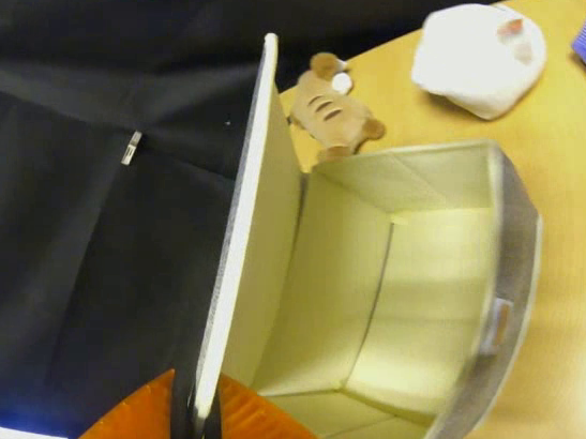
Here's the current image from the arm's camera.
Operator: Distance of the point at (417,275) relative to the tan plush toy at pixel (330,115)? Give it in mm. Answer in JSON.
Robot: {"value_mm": 332}
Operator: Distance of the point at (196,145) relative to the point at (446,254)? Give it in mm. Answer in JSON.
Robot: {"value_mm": 832}
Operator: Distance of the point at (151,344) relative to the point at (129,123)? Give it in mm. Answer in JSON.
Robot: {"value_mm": 736}
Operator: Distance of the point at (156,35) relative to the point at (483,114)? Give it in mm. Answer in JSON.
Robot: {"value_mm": 662}
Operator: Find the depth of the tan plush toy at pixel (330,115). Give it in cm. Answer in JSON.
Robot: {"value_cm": 56.4}
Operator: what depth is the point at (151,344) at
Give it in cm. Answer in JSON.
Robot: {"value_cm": 86.5}
